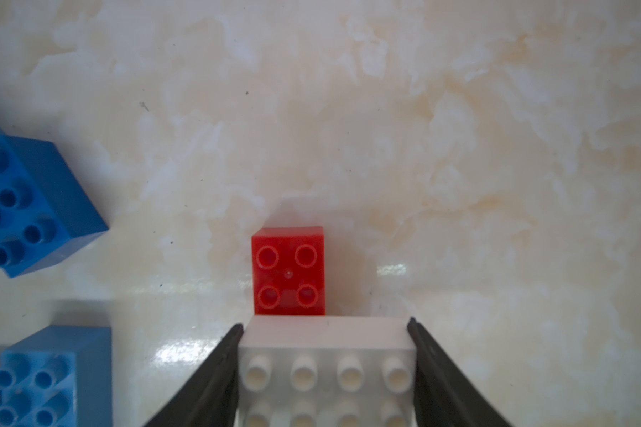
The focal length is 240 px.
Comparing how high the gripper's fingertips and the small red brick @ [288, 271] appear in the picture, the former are lower.
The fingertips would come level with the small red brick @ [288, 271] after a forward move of 18 millimeters.
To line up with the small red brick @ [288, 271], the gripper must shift left.
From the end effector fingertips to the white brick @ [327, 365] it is 21 millimeters.
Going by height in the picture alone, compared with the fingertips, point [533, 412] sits lower.
